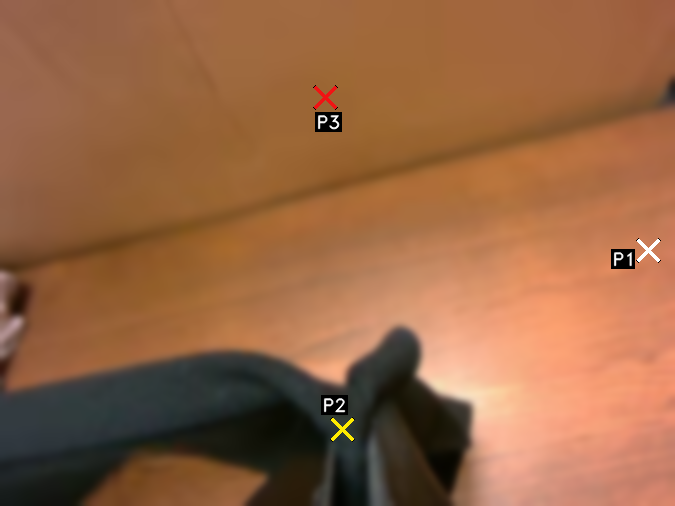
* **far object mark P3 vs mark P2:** mark P3
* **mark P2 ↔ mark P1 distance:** 665 millimeters
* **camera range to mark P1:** 593 millimeters
